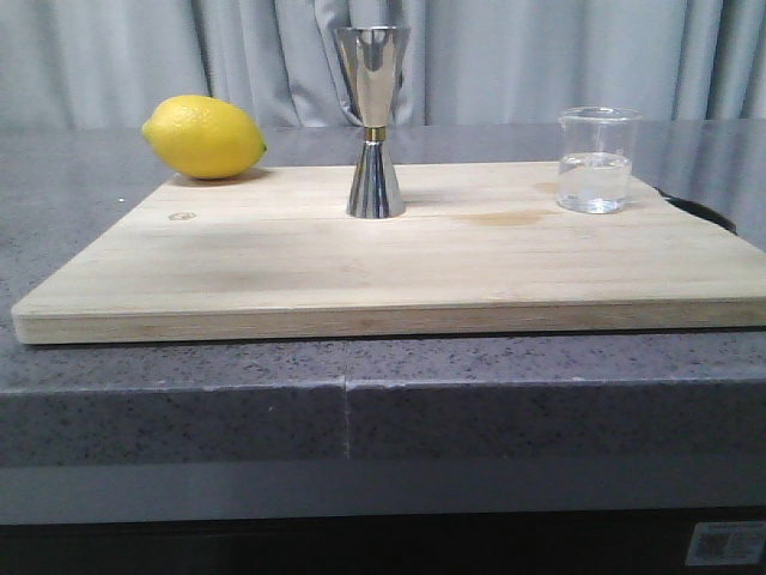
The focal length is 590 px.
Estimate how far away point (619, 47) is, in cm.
80.4
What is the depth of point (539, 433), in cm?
25.2
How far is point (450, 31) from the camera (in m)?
0.816
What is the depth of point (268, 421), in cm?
24.9
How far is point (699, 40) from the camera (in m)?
0.789
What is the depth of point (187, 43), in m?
0.772
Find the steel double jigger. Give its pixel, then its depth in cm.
(375, 53), 34.8 cm
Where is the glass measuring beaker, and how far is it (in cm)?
(591, 180), 37.3 cm
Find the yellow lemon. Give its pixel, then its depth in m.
(201, 137), 0.437 m
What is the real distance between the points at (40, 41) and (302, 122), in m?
0.352
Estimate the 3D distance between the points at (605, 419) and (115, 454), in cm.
21.0
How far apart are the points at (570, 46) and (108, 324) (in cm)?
72.7
